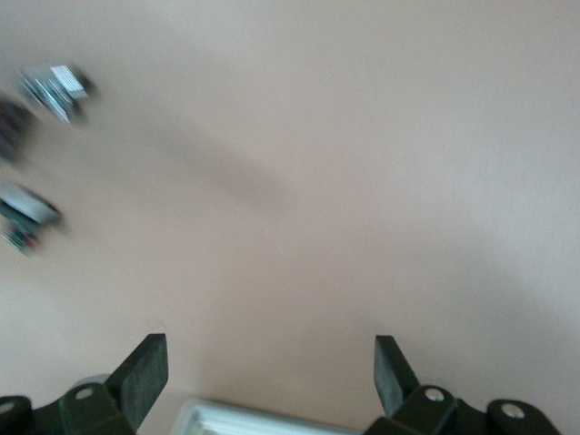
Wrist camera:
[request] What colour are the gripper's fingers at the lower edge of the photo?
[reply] The gripper's fingers are black.
[request] Work out how far the point at <168, 309> is from the camera's viewpoint. I need it in mm. Just the number.
[reply] 397
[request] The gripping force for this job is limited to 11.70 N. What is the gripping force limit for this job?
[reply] 11.70 N
[request] Is the point at <510, 121> out past 500 millimeters from the camera? Yes or no?
[reply] no
[request] which of the point at <151, 380> and the spot @ <55, 84> does the camera see from farther away
[reply] spot @ <55, 84>
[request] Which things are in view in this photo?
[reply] In view are two gripper fingers, a few small blurred objects at the left, and part of a pale, light-edged object at the bottom, all against a plain pale surface.
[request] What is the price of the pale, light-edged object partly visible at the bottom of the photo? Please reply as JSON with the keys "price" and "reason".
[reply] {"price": null, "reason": "The price cannot be determined from the photo."}
